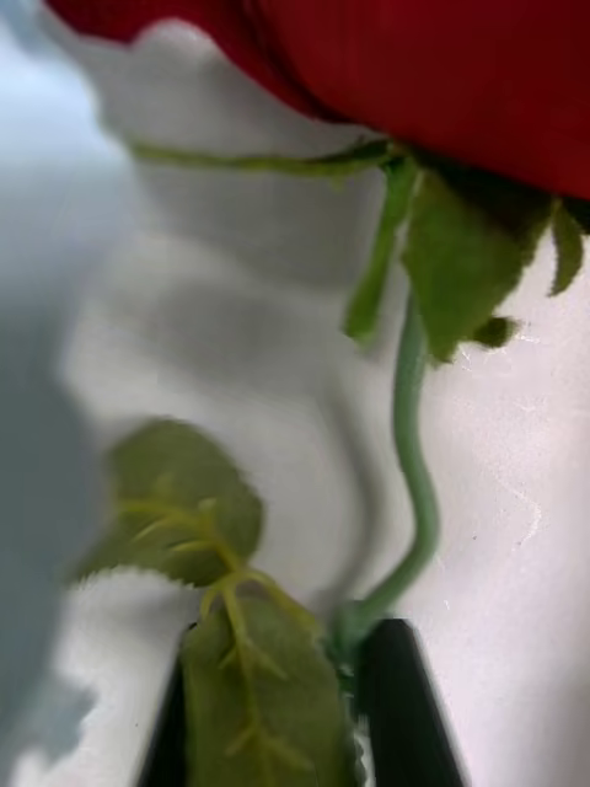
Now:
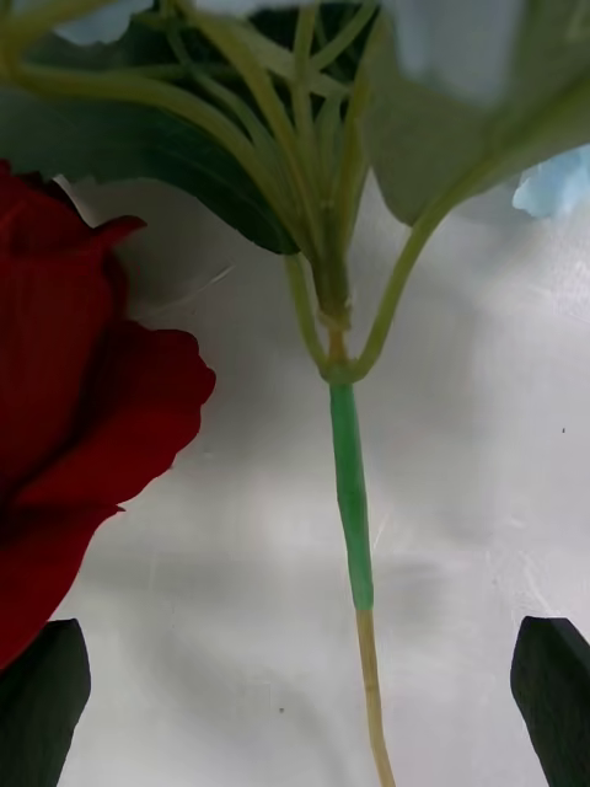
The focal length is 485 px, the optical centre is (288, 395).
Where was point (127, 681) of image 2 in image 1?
out of view
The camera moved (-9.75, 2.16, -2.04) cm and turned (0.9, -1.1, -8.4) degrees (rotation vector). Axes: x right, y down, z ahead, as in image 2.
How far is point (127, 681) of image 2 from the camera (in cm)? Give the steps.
In image 1: out of view, so can't triangulate
Depth: about 13.5 cm
